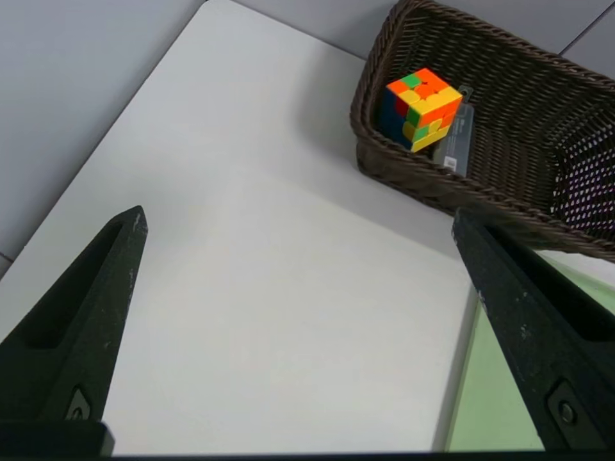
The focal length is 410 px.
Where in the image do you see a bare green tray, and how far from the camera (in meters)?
(507, 397), 0.414 meters

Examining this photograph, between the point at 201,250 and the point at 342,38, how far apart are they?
0.327 metres

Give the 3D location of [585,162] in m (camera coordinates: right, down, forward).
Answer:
(0.316, -0.077, 0.500)

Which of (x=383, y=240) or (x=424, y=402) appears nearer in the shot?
(x=424, y=402)

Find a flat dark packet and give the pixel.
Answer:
(456,141)

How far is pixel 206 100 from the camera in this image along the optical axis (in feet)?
1.522

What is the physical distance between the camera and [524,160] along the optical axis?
0.525 m

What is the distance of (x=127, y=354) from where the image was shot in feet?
1.142

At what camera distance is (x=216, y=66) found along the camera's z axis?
484mm

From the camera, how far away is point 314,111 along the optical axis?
49.1 cm

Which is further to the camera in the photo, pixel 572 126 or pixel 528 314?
pixel 572 126

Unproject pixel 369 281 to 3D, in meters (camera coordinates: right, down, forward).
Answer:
(0.062, 0.052, 0.427)

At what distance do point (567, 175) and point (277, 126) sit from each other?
347mm

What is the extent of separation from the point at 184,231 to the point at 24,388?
13.77 inches

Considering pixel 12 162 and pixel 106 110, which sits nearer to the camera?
pixel 12 162

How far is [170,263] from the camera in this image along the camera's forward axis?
386 millimetres

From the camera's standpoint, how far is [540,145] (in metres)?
0.530

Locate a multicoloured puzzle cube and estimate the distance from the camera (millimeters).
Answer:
(419, 105), 421 millimeters

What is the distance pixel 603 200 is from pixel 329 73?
1.086 feet

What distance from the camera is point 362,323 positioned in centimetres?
40.9
